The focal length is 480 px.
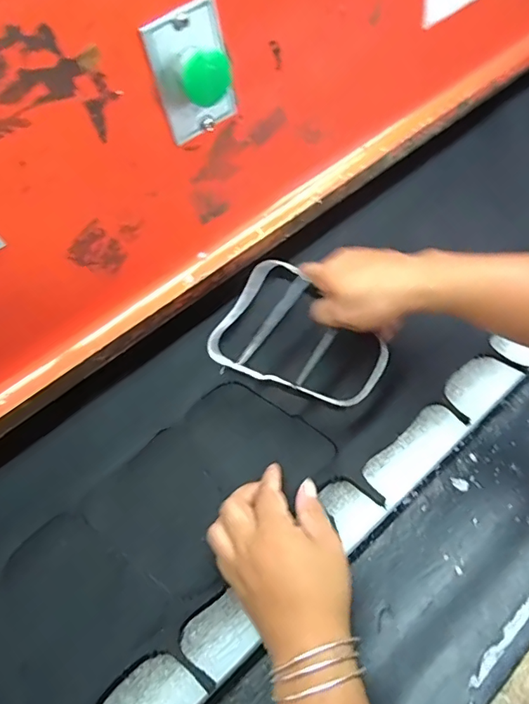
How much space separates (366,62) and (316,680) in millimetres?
535

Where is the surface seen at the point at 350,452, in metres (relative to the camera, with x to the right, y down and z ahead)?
(0.080, 0.093, 0.448)

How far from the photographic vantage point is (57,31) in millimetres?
293

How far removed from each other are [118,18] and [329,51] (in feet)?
0.689

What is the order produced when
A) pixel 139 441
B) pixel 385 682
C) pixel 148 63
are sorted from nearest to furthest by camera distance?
pixel 148 63 → pixel 385 682 → pixel 139 441

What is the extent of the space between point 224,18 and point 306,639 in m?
0.434

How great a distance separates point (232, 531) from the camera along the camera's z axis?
37.6 centimetres

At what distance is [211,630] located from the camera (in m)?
0.396

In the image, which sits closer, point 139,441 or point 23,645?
point 23,645

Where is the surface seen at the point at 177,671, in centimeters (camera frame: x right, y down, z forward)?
(-6.6, 24.6, 38.5)

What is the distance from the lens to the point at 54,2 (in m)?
0.282

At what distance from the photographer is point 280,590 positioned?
1.095 ft

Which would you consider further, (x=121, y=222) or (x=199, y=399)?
(x=199, y=399)

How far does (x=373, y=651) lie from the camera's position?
0.395 meters

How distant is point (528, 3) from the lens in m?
0.568

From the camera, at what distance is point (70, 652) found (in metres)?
0.394

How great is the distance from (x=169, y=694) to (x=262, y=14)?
1.722 feet

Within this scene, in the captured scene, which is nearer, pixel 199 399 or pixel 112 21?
pixel 112 21

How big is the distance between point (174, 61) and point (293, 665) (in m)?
0.416

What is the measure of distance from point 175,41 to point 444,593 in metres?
0.478

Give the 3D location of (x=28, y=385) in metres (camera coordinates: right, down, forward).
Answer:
(-0.210, 0.030, 0.449)

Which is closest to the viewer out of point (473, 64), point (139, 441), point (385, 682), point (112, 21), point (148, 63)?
point (112, 21)

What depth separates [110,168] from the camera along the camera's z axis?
37.5cm
